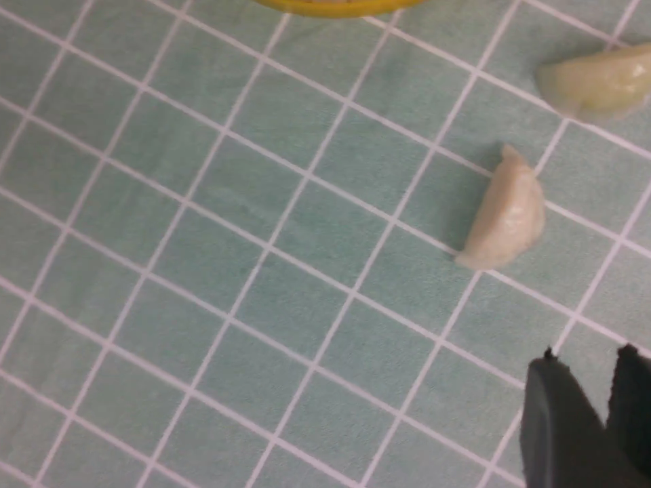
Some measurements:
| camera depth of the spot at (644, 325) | 0.280 meters |
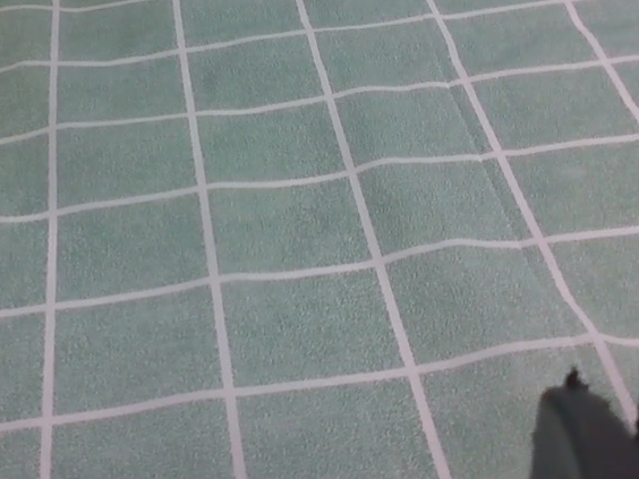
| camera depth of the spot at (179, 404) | 0.268 meters |
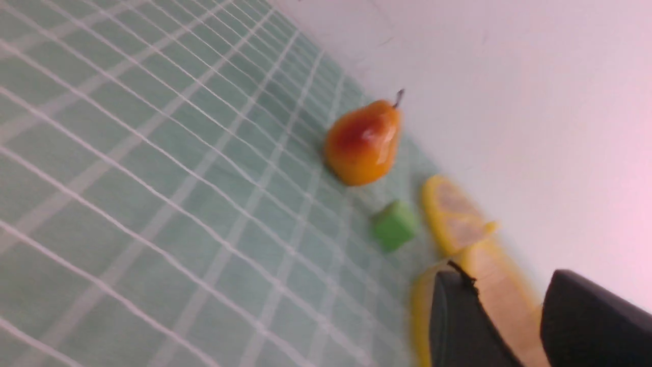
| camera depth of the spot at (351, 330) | 0.316 meters |
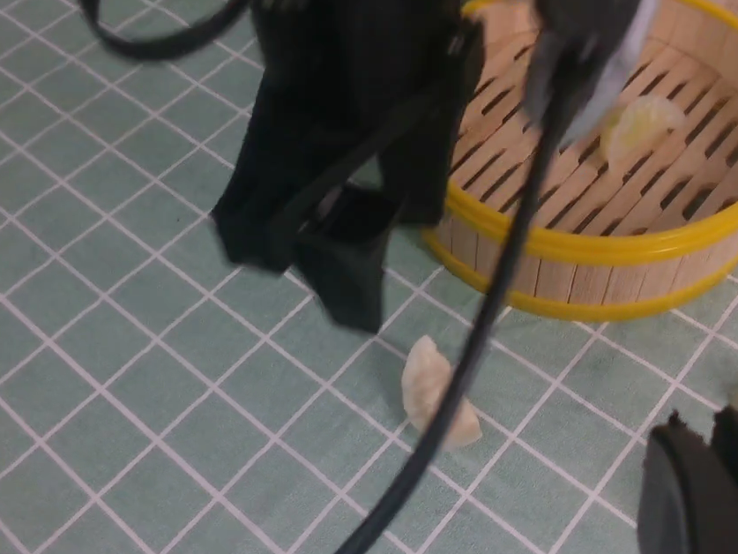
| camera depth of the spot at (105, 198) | 0.550 meters |
